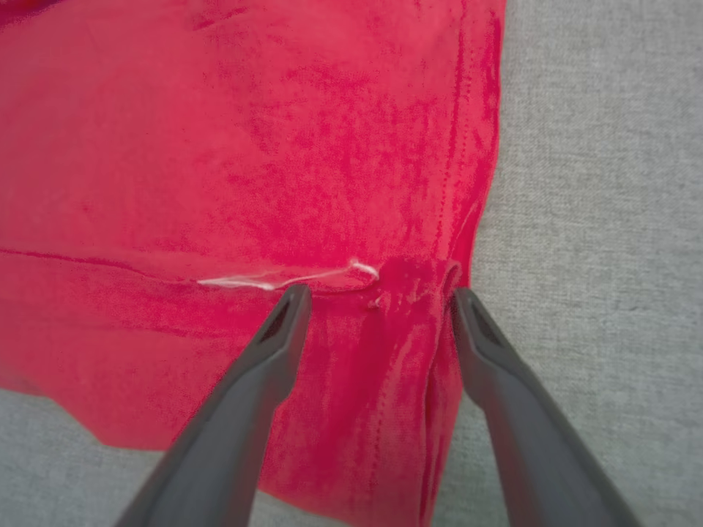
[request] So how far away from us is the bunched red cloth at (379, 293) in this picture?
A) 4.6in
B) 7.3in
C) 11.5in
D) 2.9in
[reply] A) 4.6in
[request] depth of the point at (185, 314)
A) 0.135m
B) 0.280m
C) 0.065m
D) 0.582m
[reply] A) 0.135m
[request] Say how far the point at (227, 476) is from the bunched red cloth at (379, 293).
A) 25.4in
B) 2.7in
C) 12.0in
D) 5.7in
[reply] B) 2.7in
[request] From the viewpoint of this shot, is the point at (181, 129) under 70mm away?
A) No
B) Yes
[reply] A) No
